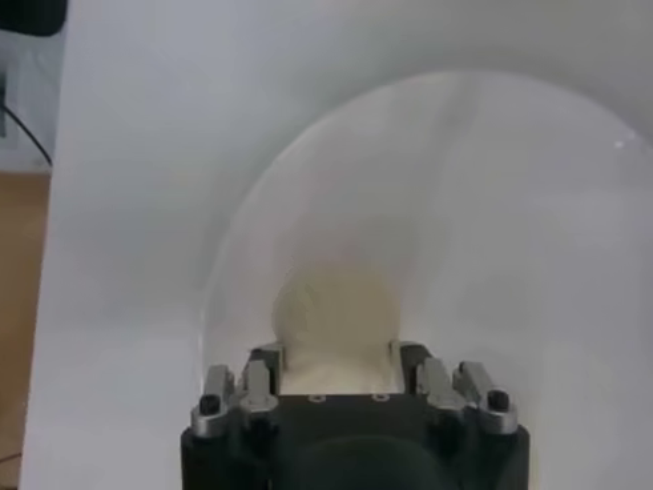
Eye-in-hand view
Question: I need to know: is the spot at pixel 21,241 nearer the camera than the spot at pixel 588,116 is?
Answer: no

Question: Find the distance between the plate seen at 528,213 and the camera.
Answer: 26.8 cm

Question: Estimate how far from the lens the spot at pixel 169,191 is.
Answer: 25.0 cm

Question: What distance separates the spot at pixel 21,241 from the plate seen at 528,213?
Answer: 106.9 cm

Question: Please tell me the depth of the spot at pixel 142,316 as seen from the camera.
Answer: 25.0 cm

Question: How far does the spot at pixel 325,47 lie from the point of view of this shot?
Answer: 25.6 cm

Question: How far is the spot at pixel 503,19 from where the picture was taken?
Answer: 26.8 cm

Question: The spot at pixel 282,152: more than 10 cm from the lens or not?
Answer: yes

